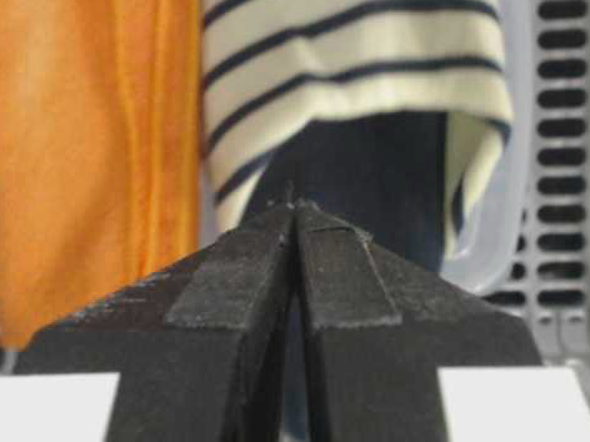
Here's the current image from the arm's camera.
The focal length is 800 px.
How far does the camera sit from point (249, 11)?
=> roughly 11 inches
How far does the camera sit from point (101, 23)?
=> roughly 12 inches
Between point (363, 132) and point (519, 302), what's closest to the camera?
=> point (363, 132)
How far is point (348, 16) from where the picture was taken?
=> roughly 11 inches
